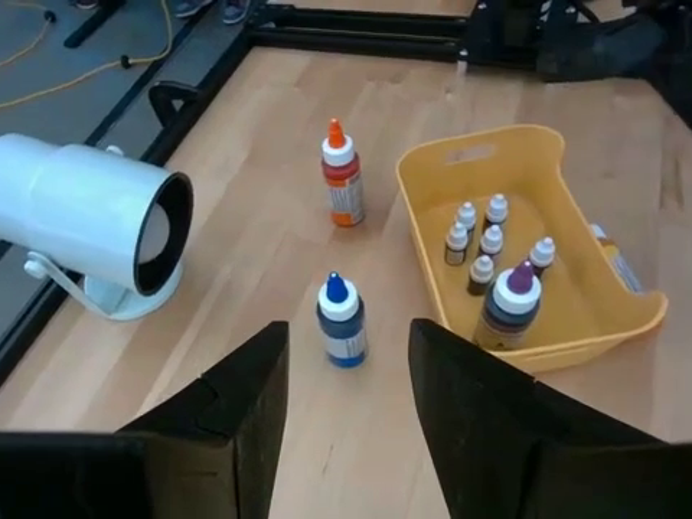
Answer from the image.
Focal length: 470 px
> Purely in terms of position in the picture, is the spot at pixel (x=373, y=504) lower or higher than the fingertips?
lower
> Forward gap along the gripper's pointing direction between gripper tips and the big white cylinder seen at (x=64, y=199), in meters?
0.246 meters
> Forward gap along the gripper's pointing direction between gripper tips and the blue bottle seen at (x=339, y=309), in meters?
0.192 meters
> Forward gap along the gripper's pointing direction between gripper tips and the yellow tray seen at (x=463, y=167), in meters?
0.327 meters
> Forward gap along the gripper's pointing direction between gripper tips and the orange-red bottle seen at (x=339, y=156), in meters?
0.317 meters
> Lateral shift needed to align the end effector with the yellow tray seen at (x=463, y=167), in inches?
right 5.4 inches
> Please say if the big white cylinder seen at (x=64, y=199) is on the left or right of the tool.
left
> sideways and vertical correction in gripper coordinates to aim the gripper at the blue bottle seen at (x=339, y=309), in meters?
right 0.018 meters, down 0.082 meters
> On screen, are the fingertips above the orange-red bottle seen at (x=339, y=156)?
no
